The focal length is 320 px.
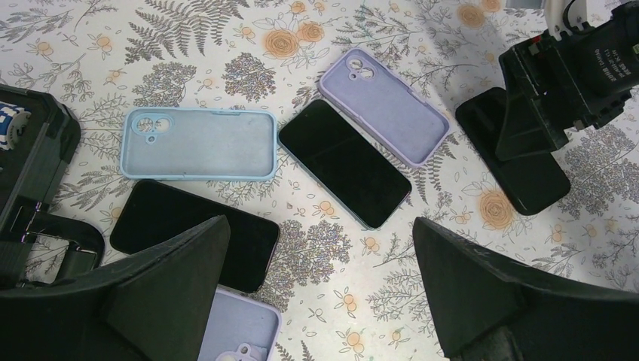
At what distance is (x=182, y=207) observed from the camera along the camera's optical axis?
310 mm

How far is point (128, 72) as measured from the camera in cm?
34.6

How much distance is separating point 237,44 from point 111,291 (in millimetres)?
359

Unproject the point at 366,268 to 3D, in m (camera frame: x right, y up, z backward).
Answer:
(0.046, -0.085, -0.328)

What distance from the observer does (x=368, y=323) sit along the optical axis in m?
0.315

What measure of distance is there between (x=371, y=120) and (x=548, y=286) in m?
0.313

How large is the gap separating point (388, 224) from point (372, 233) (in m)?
0.020

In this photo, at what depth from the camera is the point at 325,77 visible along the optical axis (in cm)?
37.5

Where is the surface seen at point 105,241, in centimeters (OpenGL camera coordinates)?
(-20.1, -5.4, -29.9)

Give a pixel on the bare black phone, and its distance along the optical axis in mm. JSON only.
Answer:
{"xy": [344, 162], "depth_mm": 346}

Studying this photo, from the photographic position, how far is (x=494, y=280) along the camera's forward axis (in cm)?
7.8

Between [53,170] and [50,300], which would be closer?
[50,300]

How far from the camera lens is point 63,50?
34.3cm

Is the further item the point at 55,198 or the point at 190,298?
the point at 55,198

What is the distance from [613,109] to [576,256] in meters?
0.168

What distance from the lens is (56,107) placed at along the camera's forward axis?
27.6 cm

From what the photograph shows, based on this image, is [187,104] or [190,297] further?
[187,104]

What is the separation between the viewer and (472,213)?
359 millimetres
